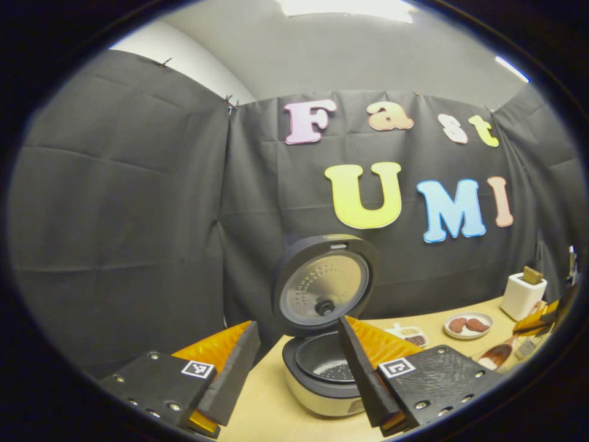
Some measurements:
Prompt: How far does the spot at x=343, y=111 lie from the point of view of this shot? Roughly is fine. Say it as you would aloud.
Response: ninety-four centimetres

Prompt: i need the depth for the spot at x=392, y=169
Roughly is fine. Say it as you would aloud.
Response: eighty centimetres

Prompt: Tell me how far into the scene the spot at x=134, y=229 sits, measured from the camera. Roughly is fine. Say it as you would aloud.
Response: fifty-two centimetres

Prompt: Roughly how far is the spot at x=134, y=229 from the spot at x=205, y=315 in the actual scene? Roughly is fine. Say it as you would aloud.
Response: fifty-two centimetres

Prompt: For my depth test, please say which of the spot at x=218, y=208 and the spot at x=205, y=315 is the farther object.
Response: the spot at x=218, y=208

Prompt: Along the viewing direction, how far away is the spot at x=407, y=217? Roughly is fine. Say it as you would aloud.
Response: seventy-eight centimetres

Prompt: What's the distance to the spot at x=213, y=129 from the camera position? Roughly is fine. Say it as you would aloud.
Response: ninety-seven centimetres

